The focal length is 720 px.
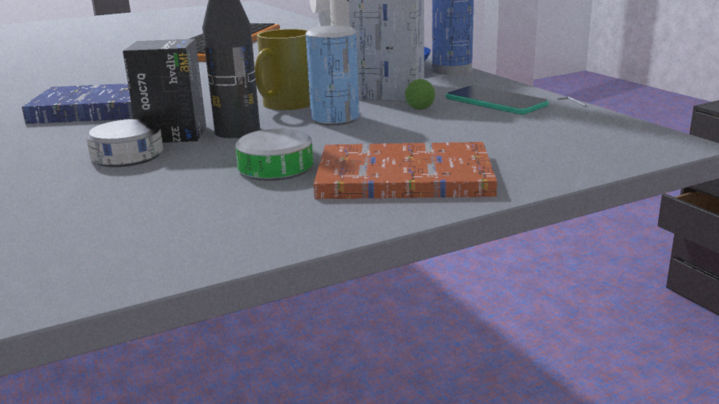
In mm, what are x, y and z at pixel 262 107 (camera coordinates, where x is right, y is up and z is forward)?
(-144, 140, 1054)

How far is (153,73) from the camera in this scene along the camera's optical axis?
2.873 feet

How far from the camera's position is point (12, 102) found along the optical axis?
1133mm

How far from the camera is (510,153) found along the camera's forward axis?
828mm

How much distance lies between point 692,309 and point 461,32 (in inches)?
53.69

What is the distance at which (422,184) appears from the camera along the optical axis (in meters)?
0.710

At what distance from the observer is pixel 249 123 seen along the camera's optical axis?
0.918 m

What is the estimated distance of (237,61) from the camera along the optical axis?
0.882 metres

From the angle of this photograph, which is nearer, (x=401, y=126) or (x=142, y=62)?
(x=142, y=62)

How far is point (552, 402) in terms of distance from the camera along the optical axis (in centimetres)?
173.7

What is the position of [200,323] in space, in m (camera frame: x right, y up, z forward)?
(-0.472, -0.361, 2.121)

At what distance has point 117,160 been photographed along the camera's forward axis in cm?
82.4

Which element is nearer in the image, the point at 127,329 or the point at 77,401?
the point at 127,329

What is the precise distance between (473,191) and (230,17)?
1.237 feet

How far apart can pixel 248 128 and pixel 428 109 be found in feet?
0.855

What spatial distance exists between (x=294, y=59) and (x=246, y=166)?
286 mm

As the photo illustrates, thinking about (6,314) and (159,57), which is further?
(159,57)
